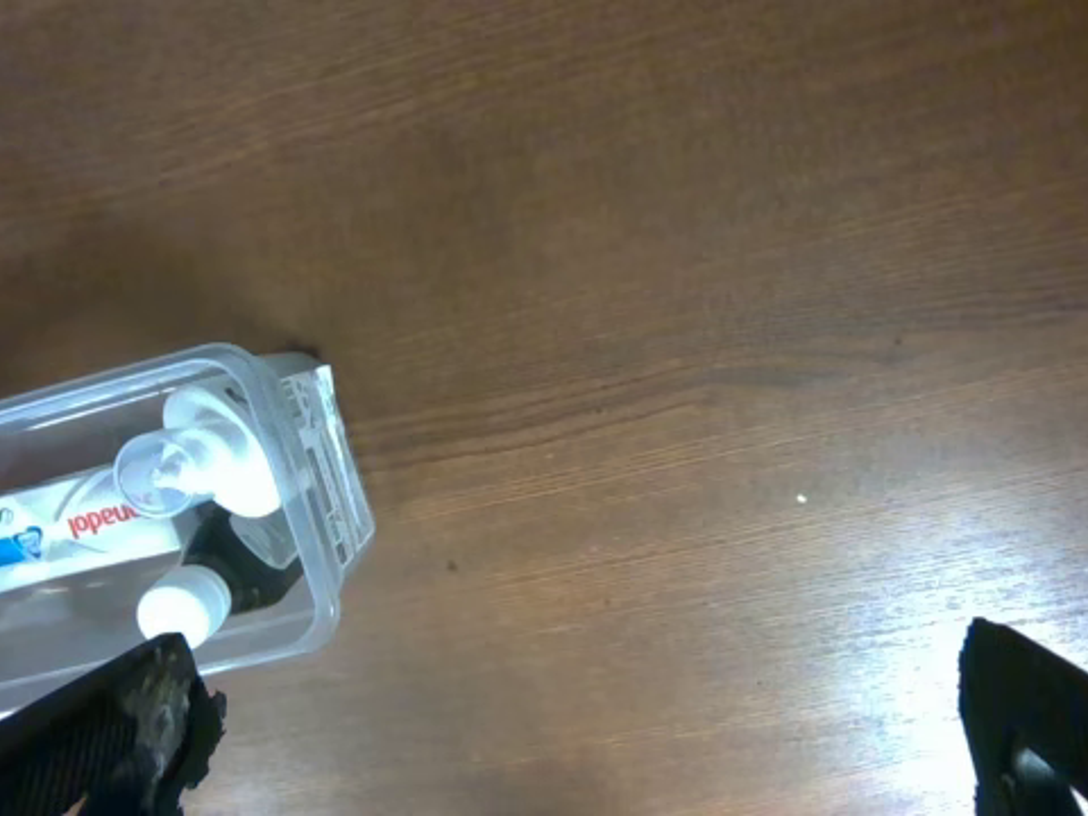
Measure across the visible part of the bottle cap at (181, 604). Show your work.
Real size: about 2.9 cm
Edges: (161, 581), (209, 636)
Size in the image = sqrt((209 - 161)^2 + (636 - 581)^2) = 73 px
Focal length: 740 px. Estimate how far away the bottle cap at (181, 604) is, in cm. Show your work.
Distance from the camera = focal length * real size / size in the image = 740 * 2.9 / 73 = 29.4 cm
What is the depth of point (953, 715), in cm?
39.2
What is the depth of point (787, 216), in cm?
35.8
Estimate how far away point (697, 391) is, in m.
0.375
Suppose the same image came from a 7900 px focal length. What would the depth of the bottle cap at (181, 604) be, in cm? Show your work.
Distance from the camera = focal length * real size / size in the image = 7900 * 2.9 / 73 = 313.8 cm
